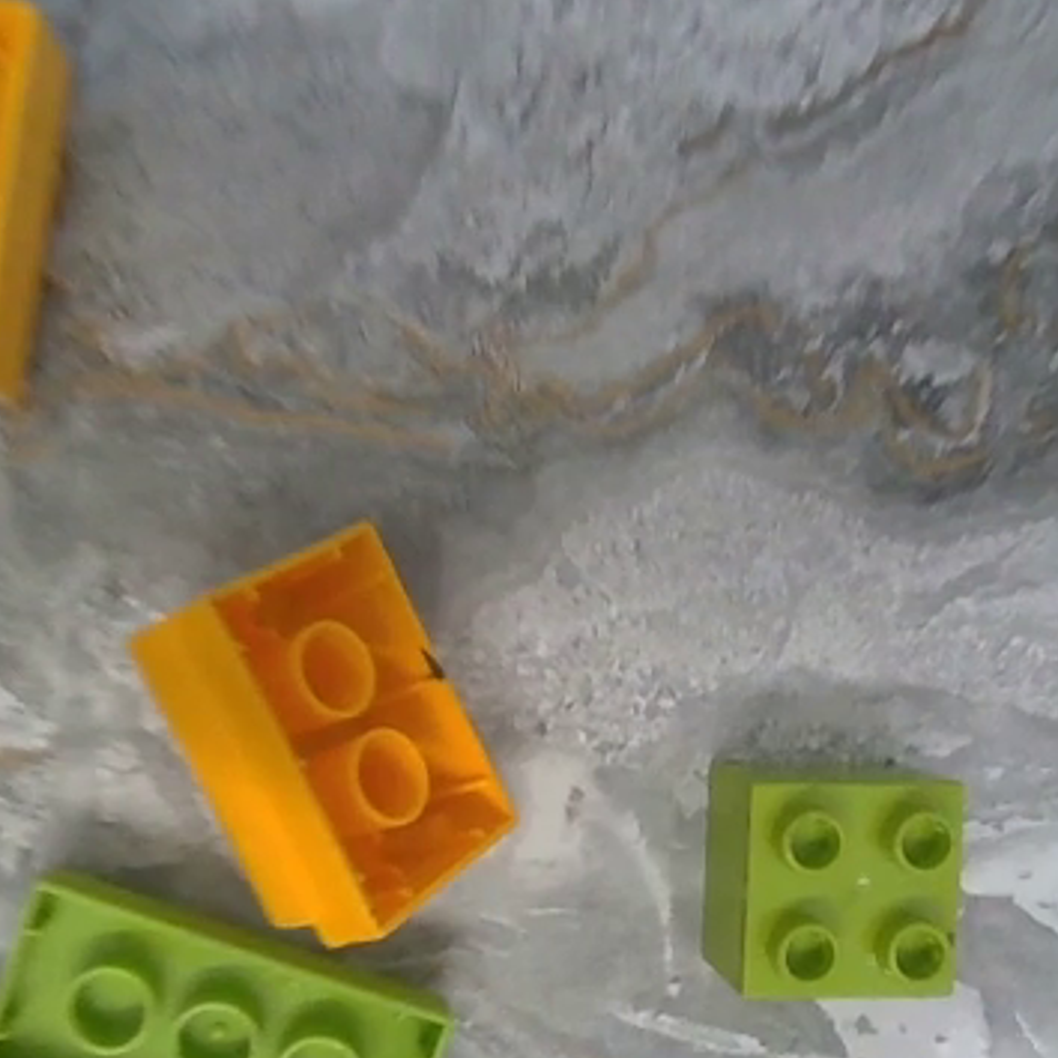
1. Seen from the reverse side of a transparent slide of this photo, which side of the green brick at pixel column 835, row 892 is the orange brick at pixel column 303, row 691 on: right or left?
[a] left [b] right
b
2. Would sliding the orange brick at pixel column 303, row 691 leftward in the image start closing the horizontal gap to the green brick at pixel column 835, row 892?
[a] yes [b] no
b
